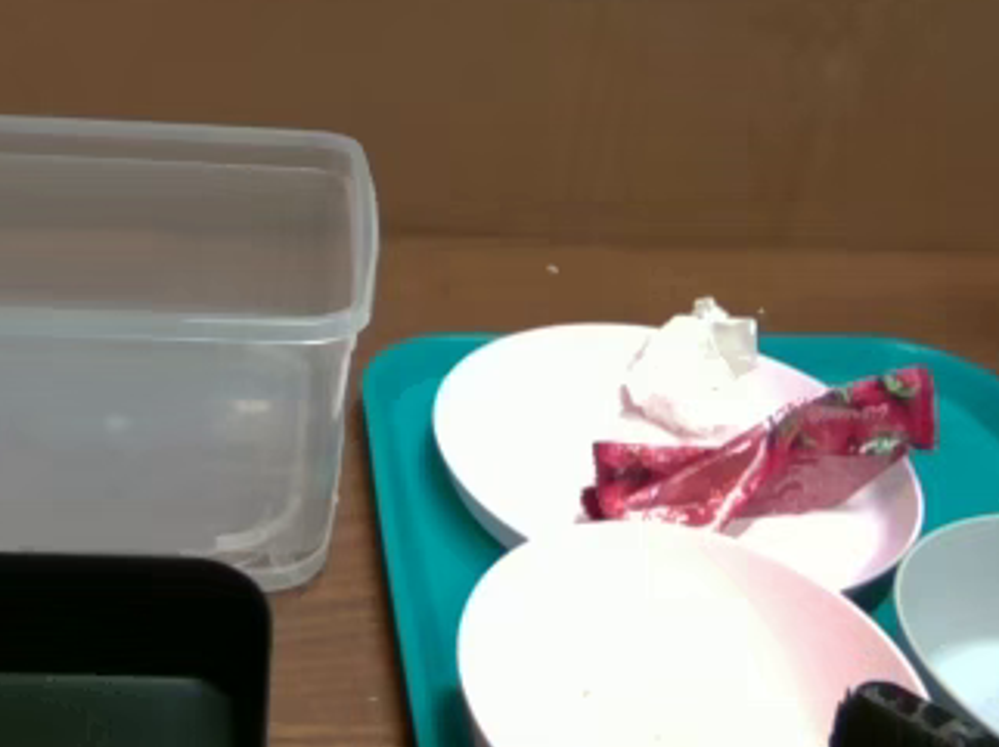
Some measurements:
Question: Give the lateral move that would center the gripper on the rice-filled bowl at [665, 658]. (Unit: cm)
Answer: 9.5 centimeters right

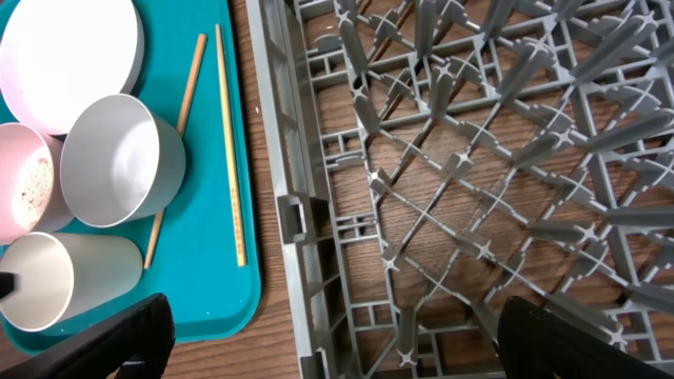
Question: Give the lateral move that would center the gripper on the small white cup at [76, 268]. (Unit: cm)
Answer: 19.8 centimeters left

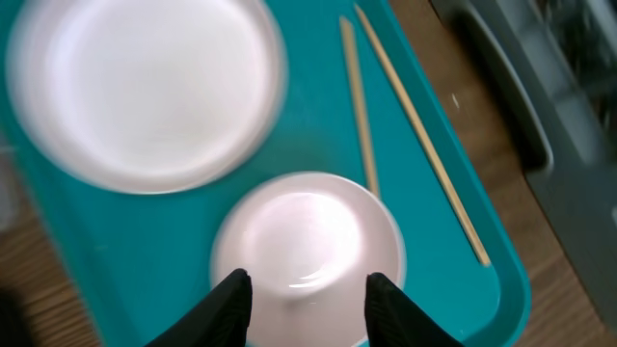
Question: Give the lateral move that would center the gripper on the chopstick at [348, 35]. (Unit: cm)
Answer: 3.3 centimeters right

